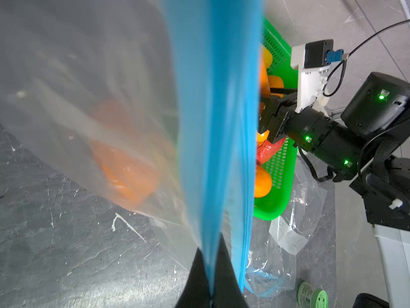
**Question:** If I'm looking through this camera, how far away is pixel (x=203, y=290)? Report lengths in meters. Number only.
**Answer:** 0.063

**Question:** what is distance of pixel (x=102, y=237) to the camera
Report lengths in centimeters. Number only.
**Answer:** 27.4

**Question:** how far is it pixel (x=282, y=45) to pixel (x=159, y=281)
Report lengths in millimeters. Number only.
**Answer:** 518

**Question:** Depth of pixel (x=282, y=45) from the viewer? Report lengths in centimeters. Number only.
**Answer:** 38.2

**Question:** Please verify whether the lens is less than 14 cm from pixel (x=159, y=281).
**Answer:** no

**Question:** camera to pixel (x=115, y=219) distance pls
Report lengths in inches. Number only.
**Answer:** 11.1

